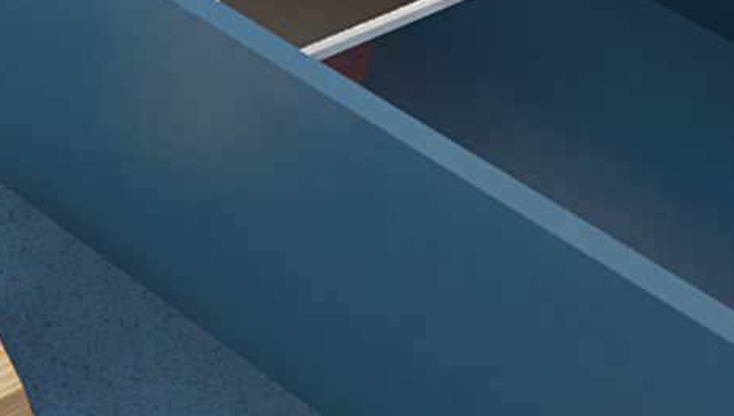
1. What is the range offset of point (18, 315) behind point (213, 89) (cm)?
11.9 cm
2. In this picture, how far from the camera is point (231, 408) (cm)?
40.4 cm
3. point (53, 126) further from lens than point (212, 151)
Yes
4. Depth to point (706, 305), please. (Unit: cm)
24.5 cm
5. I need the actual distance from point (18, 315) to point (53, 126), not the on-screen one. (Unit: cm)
8.0 cm
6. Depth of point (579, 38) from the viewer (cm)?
51.1 cm
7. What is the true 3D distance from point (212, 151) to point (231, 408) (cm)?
11.9 cm
